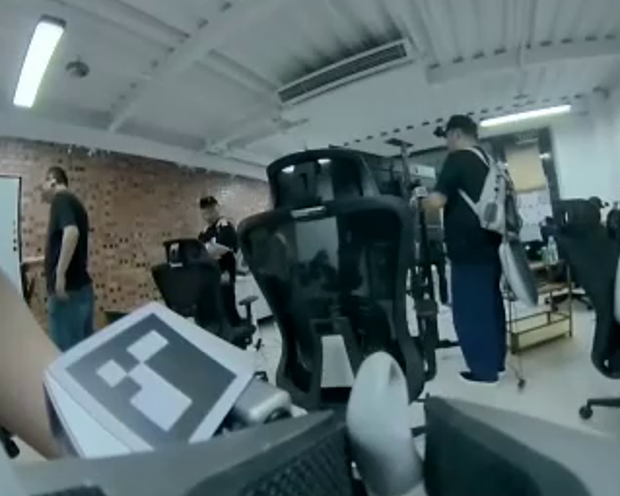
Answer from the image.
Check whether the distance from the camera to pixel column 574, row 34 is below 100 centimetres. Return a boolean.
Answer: False
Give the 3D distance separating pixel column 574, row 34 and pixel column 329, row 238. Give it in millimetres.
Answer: 3448
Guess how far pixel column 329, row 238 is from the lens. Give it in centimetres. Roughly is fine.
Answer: 81
